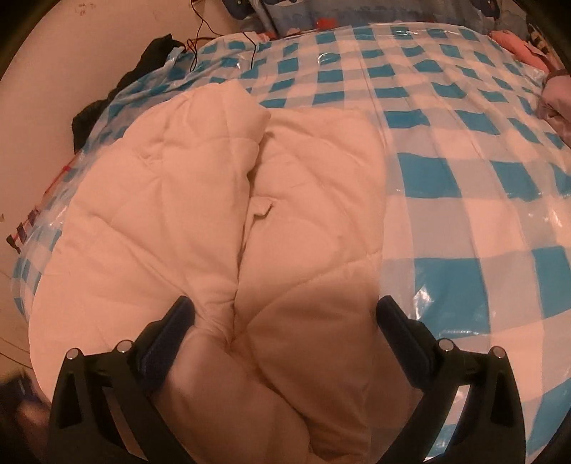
Locate a bed and estimate the distance from the camera (mm). (464, 200), 141 millimetres
